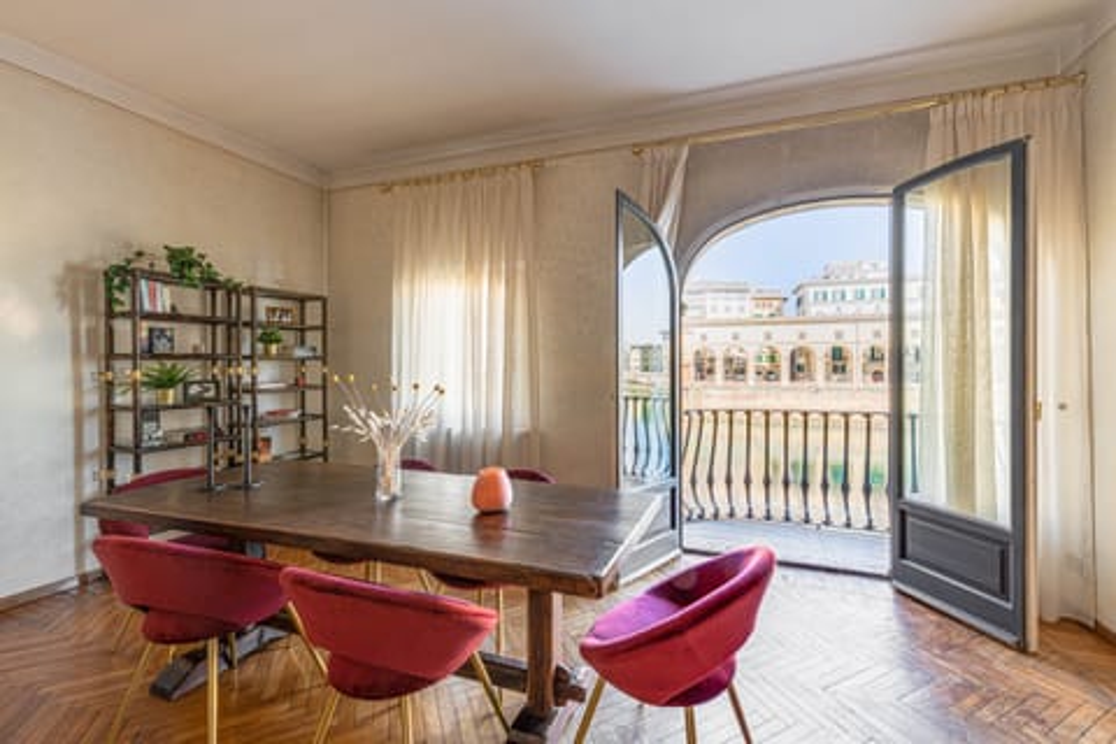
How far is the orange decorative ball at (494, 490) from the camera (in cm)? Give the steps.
Opposite edges: (491, 466), (491, 513)
Real size ≈ 17.5 cm
Apparent size = 513 − 466 = 47 px
Focal length ≈ 550 px
Distance = focal length × real size ÷ apparent size = 550 × 17.5 ÷ 47 = 204.8 cm
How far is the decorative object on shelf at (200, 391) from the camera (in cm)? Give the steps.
Opposite edges: (182, 391), (218, 391)
Real size ≈ 25.0 cm
Apparent size = 218 − 182 = 36 px
Distance = focal length × real size ÷ apparent size = 550 × 25.0 ÷ 36 = 381.9 cm
